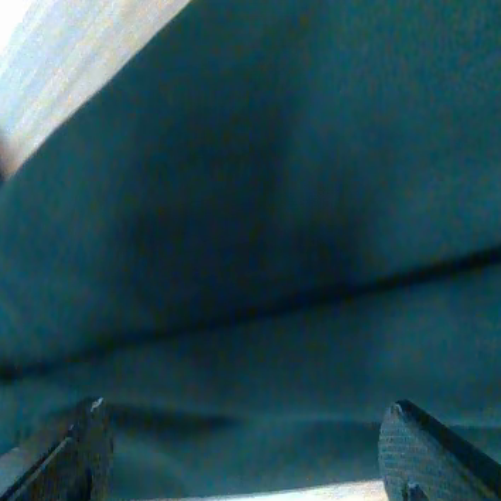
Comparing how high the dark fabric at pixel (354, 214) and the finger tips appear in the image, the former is higher.
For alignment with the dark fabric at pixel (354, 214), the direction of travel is right.
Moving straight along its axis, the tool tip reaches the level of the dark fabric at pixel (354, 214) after 128 mm.
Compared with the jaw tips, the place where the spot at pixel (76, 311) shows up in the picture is higher.
